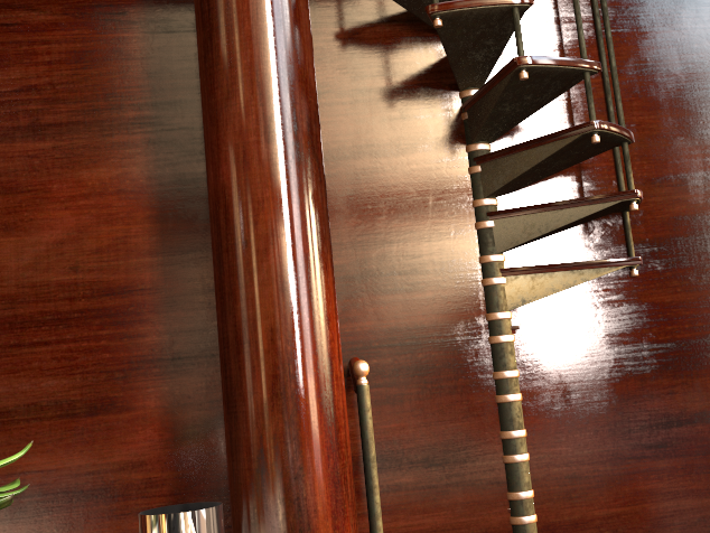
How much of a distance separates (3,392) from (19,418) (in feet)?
0.26

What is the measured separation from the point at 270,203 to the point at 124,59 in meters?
0.74

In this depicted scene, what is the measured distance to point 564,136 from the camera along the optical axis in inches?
105

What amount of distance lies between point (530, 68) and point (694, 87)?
0.78m

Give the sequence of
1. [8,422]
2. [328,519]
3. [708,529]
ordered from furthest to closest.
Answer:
1. [708,529]
2. [8,422]
3. [328,519]

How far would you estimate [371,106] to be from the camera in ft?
9.57

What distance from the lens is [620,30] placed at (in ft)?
10.0

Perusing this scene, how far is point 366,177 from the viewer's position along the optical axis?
289 cm

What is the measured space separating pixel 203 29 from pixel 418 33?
713 millimetres

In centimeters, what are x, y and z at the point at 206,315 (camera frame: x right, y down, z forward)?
(-41, 13, 278)

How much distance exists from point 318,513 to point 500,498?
662 millimetres

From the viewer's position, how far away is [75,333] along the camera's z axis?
2.73 metres

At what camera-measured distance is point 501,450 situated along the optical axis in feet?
9.30

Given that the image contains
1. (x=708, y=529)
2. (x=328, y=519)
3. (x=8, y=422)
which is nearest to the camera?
(x=328, y=519)

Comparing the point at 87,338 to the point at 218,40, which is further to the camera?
the point at 87,338

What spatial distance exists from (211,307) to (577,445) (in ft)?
3.65

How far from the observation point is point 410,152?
291 cm

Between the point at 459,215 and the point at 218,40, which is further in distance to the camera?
the point at 459,215

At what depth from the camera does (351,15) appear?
295cm

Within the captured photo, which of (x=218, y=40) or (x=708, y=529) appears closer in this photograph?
(x=218, y=40)

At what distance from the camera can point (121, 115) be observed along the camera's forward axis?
2.82 m

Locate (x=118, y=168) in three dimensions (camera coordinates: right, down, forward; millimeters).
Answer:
(-668, -277, 2801)

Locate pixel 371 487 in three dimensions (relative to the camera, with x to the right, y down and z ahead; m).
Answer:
(0.04, 0.57, 2.60)
